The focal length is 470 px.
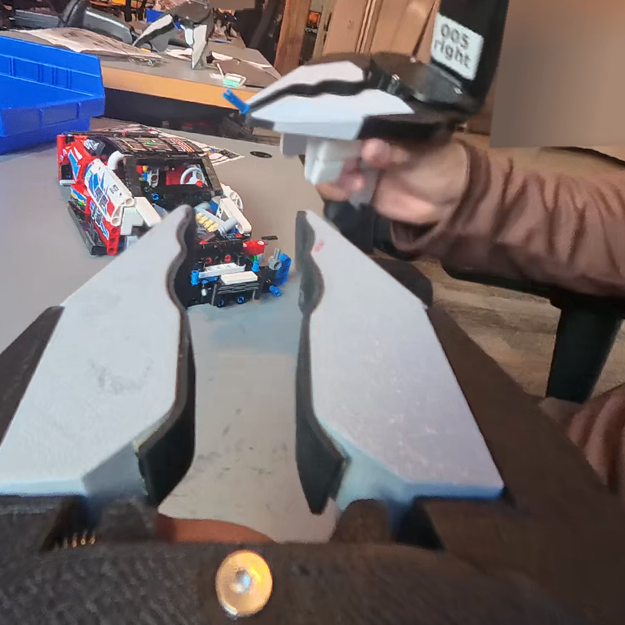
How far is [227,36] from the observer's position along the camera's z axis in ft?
9.482

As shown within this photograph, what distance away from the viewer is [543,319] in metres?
2.039

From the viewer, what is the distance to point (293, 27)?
3.511 metres

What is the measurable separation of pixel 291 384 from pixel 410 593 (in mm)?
218

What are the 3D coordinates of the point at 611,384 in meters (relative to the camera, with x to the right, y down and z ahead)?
(0.854, 0.190, 1.544)

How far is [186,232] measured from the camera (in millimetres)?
115

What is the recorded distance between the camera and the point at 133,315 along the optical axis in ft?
0.288

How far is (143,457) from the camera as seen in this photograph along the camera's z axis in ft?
0.221

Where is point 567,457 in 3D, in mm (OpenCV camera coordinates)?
(35, 20, 75)

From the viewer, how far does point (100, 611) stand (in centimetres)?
4.9

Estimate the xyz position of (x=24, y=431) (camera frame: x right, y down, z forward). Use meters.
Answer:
(-0.043, 0.017, 0.067)

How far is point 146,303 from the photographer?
91mm

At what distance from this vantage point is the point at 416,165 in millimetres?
327
